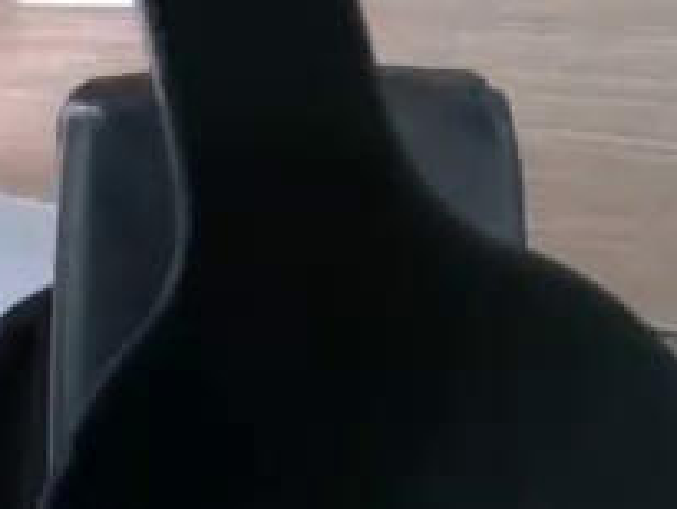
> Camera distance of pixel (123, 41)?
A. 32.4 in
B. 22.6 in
B
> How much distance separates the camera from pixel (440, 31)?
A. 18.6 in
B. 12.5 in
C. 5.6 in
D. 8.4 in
A
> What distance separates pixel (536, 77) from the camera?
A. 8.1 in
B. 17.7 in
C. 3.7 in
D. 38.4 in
B
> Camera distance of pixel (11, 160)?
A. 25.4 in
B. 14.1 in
A
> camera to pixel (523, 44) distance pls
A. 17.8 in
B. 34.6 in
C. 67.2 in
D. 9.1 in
A
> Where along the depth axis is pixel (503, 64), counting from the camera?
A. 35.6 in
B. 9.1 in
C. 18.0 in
C
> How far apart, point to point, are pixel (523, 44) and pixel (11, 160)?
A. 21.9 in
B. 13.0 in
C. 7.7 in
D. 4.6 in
B
